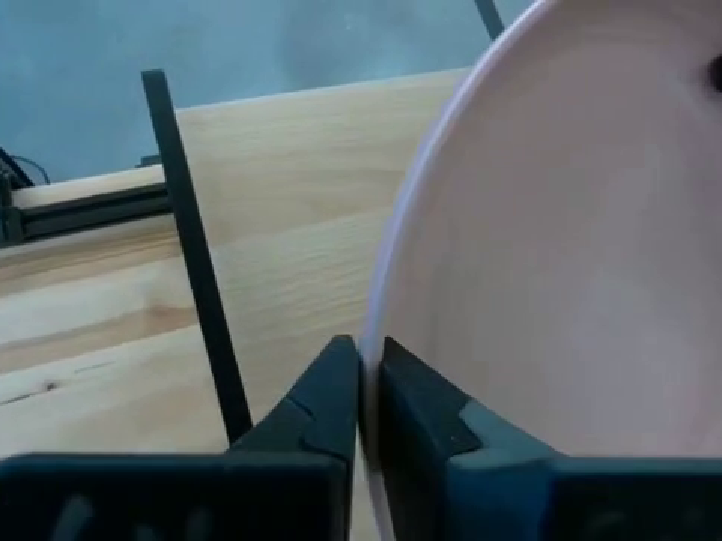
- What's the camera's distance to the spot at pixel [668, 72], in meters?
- 0.138 m.
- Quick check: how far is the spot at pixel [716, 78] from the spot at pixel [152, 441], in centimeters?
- 36.5 cm.
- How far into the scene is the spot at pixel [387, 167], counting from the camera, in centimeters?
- 28.0 cm.
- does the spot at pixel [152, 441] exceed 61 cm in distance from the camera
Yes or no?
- No.
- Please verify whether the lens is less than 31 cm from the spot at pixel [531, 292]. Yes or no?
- Yes.
